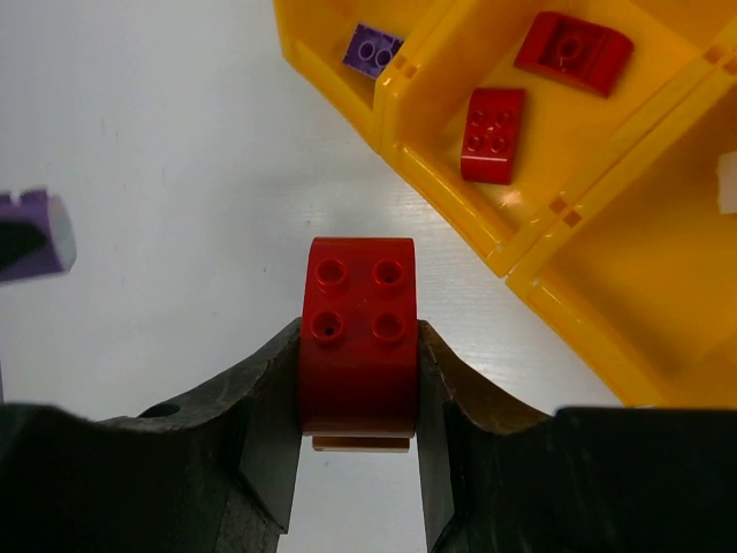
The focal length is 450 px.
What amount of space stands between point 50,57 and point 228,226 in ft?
1.15

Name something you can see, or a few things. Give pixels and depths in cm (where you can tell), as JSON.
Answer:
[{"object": "white brick", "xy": [727, 184]}, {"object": "red brick", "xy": [358, 334], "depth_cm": 12.1}]

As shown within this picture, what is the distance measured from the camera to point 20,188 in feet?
1.92

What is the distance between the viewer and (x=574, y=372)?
0.973 feet

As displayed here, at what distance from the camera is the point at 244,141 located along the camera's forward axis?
40.9 cm

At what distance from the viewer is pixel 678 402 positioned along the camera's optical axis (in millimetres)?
234

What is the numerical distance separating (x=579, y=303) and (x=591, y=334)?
0.02 metres

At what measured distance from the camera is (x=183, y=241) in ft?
1.49

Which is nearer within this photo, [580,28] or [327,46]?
[580,28]

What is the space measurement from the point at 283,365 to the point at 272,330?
0.32m

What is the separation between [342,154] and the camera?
364 mm

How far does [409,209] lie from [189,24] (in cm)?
29.3

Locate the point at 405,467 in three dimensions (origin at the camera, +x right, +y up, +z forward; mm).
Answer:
(22, -153, 357)

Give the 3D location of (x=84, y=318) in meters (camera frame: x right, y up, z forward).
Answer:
(-0.353, -0.054, 0.540)

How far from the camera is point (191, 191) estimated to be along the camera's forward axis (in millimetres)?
444

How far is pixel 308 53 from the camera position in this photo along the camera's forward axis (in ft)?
1.06

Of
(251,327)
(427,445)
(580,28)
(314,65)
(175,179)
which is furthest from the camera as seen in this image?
(175,179)

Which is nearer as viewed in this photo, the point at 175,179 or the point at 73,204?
the point at 175,179
